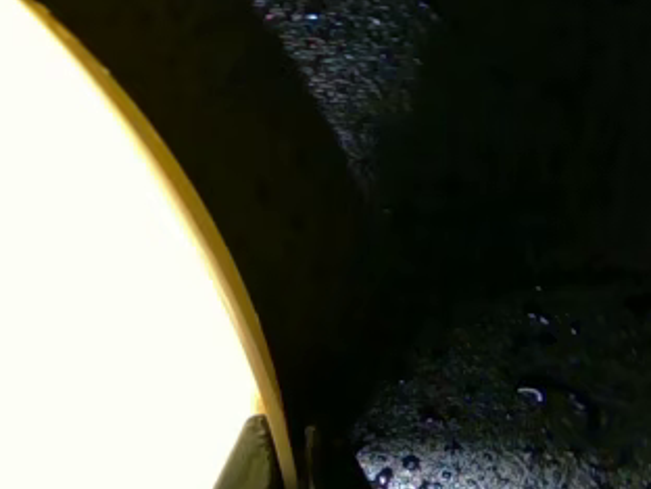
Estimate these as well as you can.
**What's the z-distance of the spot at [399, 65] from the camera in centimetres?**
8.2 cm

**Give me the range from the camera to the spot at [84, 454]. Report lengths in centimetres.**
10.7 cm

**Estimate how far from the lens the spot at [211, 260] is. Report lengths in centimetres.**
9.1 cm

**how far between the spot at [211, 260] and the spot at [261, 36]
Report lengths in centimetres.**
3.0 cm

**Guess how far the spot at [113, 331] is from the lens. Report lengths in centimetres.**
9.8 cm

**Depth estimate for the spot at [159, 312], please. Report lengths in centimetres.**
9.5 cm

